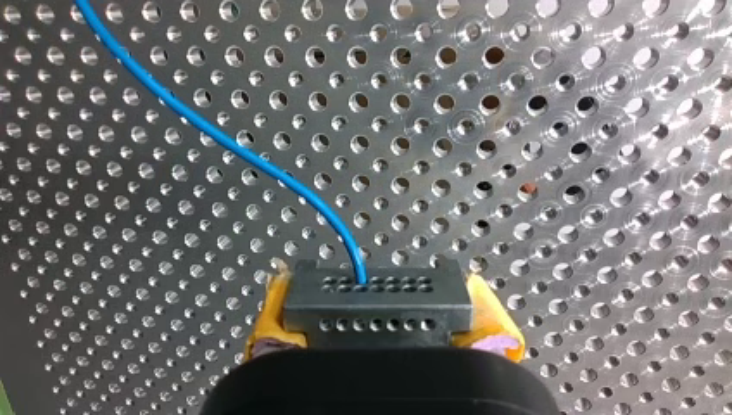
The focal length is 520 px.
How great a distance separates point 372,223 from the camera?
0.269m

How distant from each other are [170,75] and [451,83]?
139 mm

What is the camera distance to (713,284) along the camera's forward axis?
243 mm

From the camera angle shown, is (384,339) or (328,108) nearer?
(384,339)

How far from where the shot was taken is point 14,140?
0.975ft

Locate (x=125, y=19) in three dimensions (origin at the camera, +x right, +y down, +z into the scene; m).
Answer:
(-0.118, -0.098, 0.254)

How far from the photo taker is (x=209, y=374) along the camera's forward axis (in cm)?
33.8

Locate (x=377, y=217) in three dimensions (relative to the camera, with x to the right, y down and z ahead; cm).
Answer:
(0.5, -0.3, 26.7)

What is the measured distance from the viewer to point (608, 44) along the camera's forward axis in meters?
0.213

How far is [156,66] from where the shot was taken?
0.853ft

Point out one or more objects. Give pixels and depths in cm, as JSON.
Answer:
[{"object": "dark connector", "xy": [377, 300], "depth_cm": 11.3}]

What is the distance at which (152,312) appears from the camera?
327 millimetres

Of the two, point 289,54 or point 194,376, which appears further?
point 194,376

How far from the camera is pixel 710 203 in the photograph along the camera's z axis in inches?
9.01

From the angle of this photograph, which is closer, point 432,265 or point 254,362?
point 254,362

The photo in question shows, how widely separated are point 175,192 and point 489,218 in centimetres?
17.0

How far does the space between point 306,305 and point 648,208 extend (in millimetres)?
188

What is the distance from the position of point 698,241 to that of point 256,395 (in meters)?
0.231
